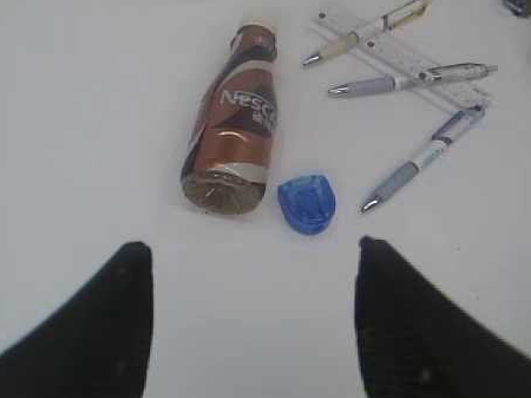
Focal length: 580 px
Question: distance left right from fingers to the bottle at (237,131)? Answer in a sentence.
Answer: That's 0.8 cm to the left.

Question: By how much should the gripper move forward to bring its tips level with the bottle at (237,131)? Tell me briefly.
Answer: Something like 25.6 cm.

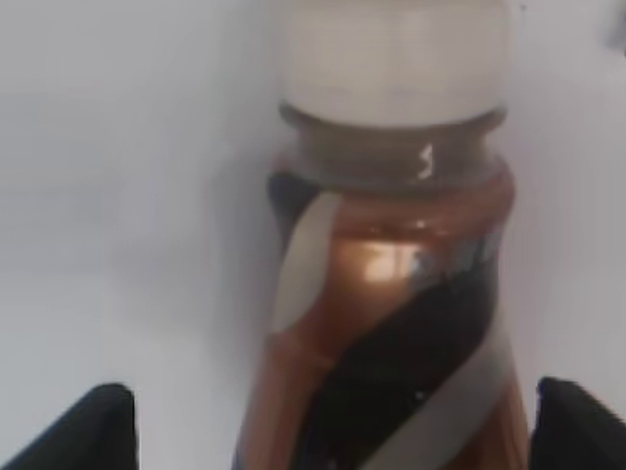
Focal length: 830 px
Question: distance left right from fingers to the coffee bottle at (380,404)? Answer in a sentence.
Answer: That's 0.6 cm to the right.

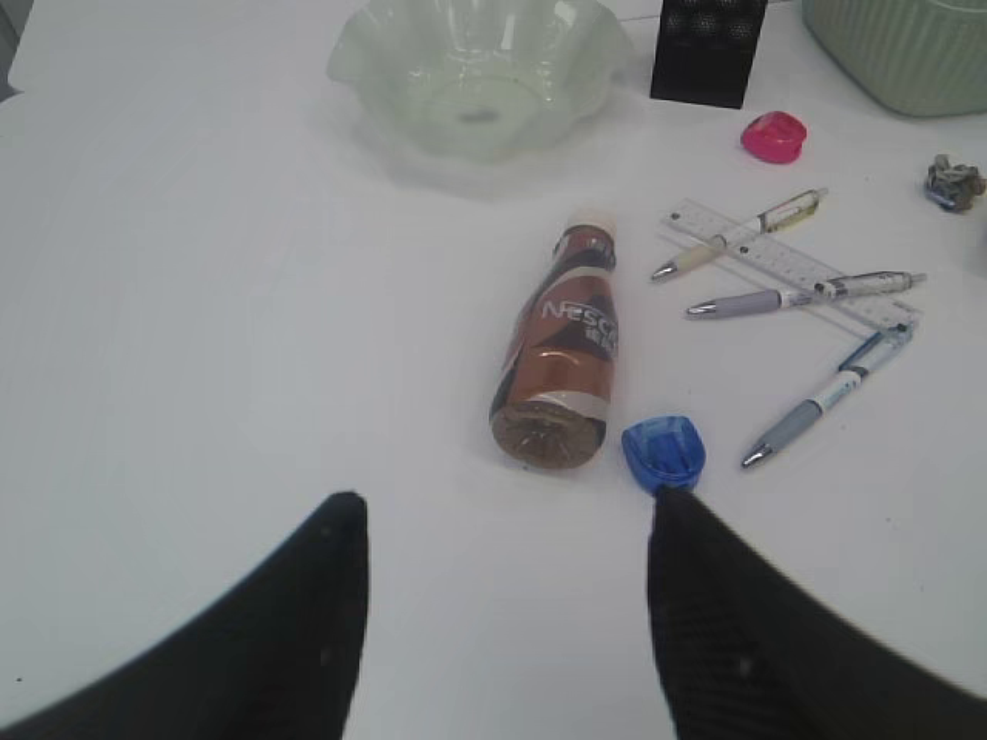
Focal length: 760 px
Question: distance left right from fingers to the coffee at (559,347)? Answer in a sentence.
Answer: That's 2.8 cm to the right.

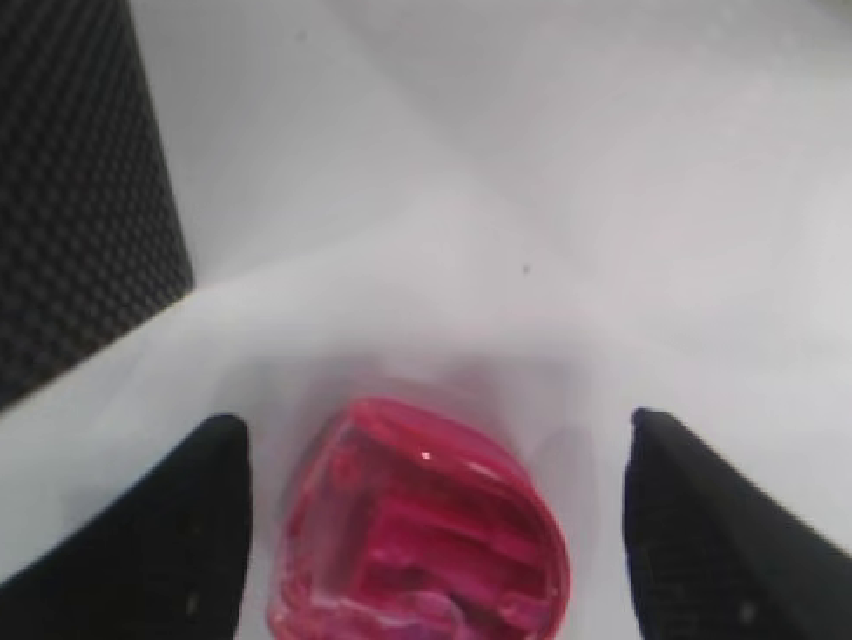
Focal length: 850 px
Question: distance left right from fingers to the black weave-patterned box at (6,138)? Answer in a sentence.
Answer: That's 3.6 cm to the left.

